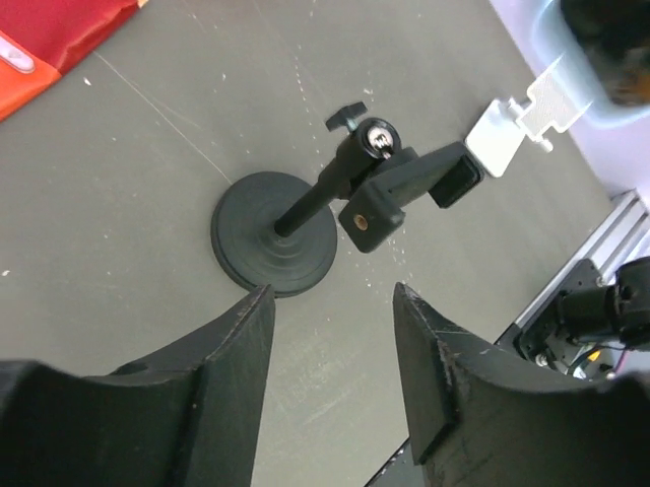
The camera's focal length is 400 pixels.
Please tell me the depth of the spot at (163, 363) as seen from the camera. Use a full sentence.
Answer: The range from the camera to the spot at (163, 363) is 76 mm.
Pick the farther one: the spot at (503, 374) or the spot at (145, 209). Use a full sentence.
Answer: Out of the spot at (503, 374) and the spot at (145, 209), the one further from the camera is the spot at (145, 209).
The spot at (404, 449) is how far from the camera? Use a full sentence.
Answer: The camera is separated from the spot at (404, 449) by 352 mm.
